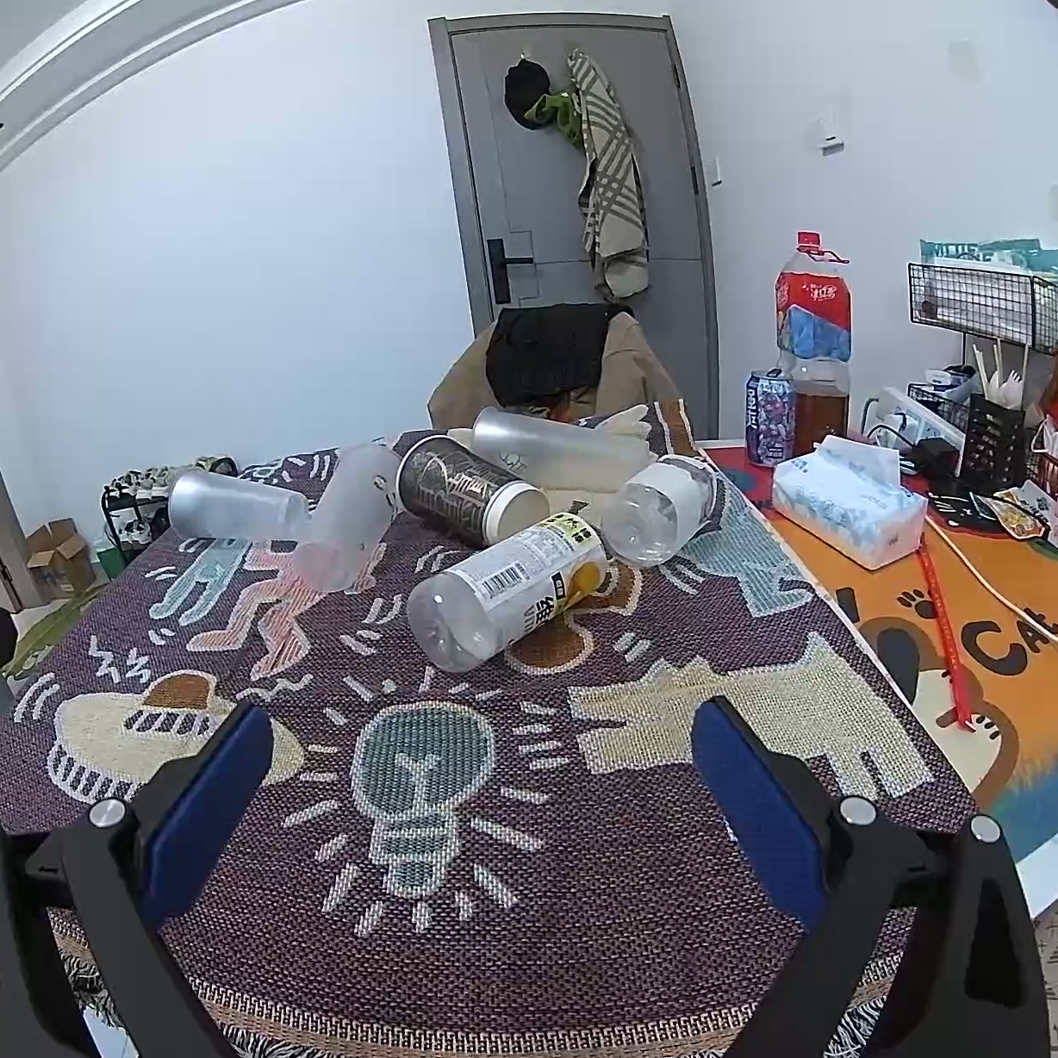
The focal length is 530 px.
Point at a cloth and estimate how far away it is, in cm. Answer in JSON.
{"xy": [611, 195], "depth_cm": 140.0}
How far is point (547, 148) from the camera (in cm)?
144.3
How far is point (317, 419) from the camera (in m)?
1.947
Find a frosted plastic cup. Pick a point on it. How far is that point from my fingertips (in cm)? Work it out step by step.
Where the fingertips would meet: at (484, 696), depth ~ 12.9 cm
Frosted plastic cup: at (554, 455), depth ~ 56.6 cm
Ahead = object depth - fingertip depth = 56.6 - 12.9 = 43.7 cm
Right of the fingertips ~ 7.9 cm
Down from the fingertips ~ -14.0 cm
Distance = sqrt(ahead**2 + right**2 + down**2) = sqrt(43.7**2 + 7.9**2 + (-14.0)**2) = 46.6 cm
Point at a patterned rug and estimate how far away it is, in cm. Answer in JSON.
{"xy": [491, 871], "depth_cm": 21.0}
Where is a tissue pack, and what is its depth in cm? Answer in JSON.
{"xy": [846, 494], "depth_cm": 38.2}
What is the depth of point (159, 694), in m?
0.339
